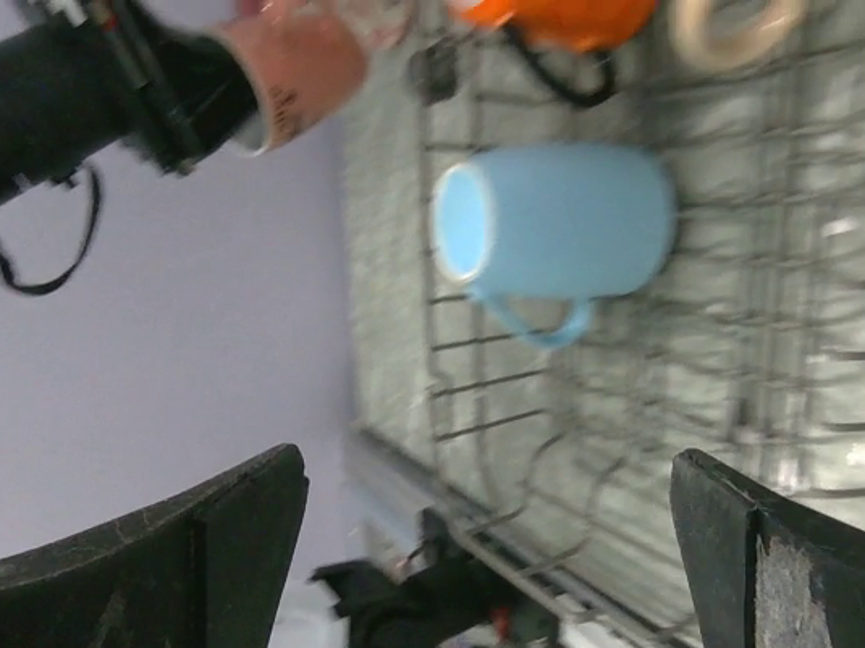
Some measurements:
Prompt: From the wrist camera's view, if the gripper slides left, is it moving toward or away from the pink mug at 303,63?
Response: Toward.

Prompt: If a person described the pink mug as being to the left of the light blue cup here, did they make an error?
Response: No.

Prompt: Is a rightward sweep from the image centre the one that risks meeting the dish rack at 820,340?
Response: Yes.

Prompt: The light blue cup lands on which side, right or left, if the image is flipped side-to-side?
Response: Left.

